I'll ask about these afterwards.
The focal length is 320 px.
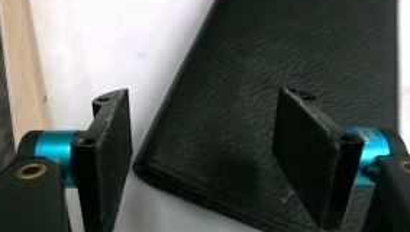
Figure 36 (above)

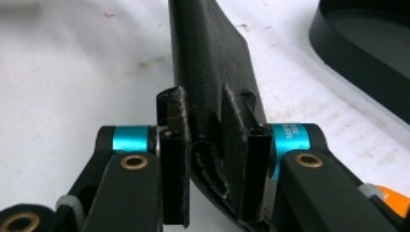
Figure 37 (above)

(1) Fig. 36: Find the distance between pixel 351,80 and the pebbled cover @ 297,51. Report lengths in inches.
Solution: In the real scene, pixel 351,80 and the pebbled cover @ 297,51 are separated by 1.1 inches, point to point.
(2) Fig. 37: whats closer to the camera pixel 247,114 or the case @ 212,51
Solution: Depth-wise, of pixel 247,114 and the case @ 212,51, the nearer is pixel 247,114.
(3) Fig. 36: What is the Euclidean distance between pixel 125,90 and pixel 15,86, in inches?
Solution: Pixel 15,86 lies at a distance from pixel 125,90 of about 2.8 inches.
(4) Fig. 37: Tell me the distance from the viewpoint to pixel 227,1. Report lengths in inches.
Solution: From where the picture was taken, pixel 227,1 is about 14.2 inches away.
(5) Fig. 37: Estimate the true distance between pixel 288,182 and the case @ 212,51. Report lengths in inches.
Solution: Straight-line distance, pixel 288,182 to the case @ 212,51: 3.7 inches.
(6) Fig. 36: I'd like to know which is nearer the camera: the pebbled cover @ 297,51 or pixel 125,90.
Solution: Between pixel 125,90 and the pebbled cover @ 297,51, the nearer to the camera turns out to be pixel 125,90.
